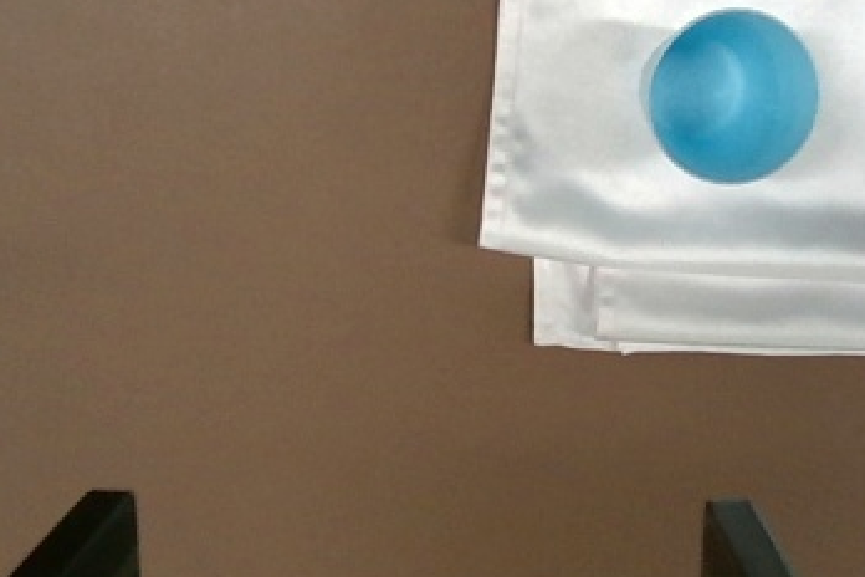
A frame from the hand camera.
How should I move — left/right, up/down — so the gripper aims at the blue cup at column 749, row 95? Roughly is fine.

Right: 130 mm, then up: 76 mm.

How far should I advance the hand so its fingertips are level with the blue cup at column 749, row 95? Roughly is fine.

278 mm.

